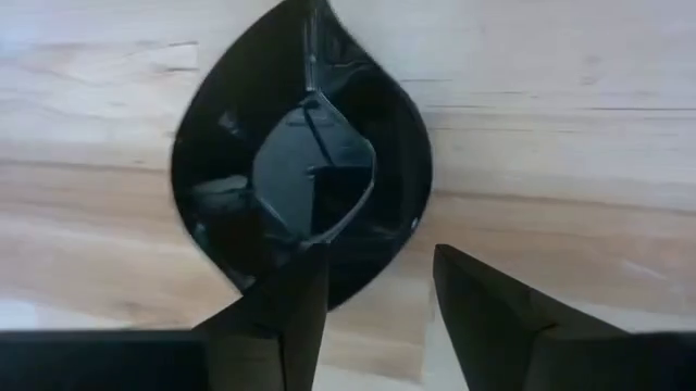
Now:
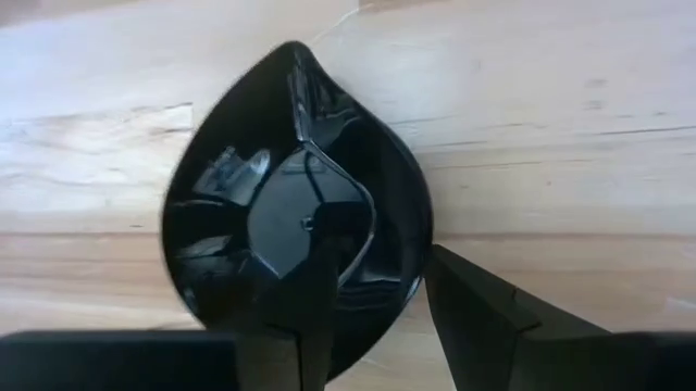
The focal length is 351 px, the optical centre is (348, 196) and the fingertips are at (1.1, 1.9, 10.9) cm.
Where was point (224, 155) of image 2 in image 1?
[233, 99]
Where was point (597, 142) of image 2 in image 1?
[584, 116]
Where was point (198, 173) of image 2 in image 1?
[207, 115]
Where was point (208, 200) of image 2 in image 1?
[215, 141]
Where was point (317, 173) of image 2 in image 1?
[323, 124]
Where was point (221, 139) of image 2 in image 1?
[231, 82]
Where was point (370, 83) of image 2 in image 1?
[377, 37]
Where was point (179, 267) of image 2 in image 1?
[188, 203]
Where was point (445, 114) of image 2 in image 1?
[445, 76]
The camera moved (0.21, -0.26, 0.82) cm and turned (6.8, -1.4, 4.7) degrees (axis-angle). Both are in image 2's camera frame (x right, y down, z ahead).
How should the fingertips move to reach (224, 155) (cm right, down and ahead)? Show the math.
Match in image 1: (233, 99)
Lens distortion: small
With the camera's turn undone = (233, 99) rotated by (-6.8, 1.4, -4.7) degrees = (239, 152)
Parallax in x = 239 - 224 = 15 px
Pixels from centre = 239 - 348 = -109 px
Depth = (focal length * move right - pixels from centre * move ahead) / parallax = (351 * 0.21 - (-109) * 0.82) / 15 = (73.71 - (-89.38)) / 15 = 163.09 / 15 = 10.9 cm
Right of the camera = (x - centre x) * depth / focal length = (224 - 348) * 10.9 / 351 = -3.9 cm
Down from the camera = (y - centre y) * depth / focal length = (155 - 196) * 10.9 / 351 = -1.3 cm
From the fingertips = (right, down, depth) - fingertips = (-3.9, -1.3, 10.9) - (1.1, 1.9, 10.9) = (-5.0, -3.2, 0.0) cm
If I closed now, would that point be between the fingertips? no
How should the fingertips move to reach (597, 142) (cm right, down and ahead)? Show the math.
Match in image 1: (584, 116)
Lens distortion: small
With the camera's turn undone = (584, 116) rotated by (-6.8, 1.4, -4.7) degrees = (585, 139)
Parallax in x = 585 - 597 = -12 px
Pixels from centre = 585 - 348 = 237 px
Depth = (focal length * move right - pixels from centre * move ahead) / parallax = (351 * 0.21 - 237 * 0.82) / (-12) = (73.71 - 194.34) / (-12) = -120.63 / (-12) = 10.1 cm
Right of the camera = (x - centre x) * depth / focal length = (597 - 348) * 10.1 / 351 = 7.2 cm
Down from the camera = (y - centre y) * depth / focal length = (142 - 196) * 10.1 / 351 = -1.6 cm
From the fingertips = (right, down, depth) - fingertips = (7.2, -1.6, 10.1) - (1.1, 1.9, 10.9) = (6.1, -3.5, -0.8) cm
If I closed now, would that point be between the fingertips? no
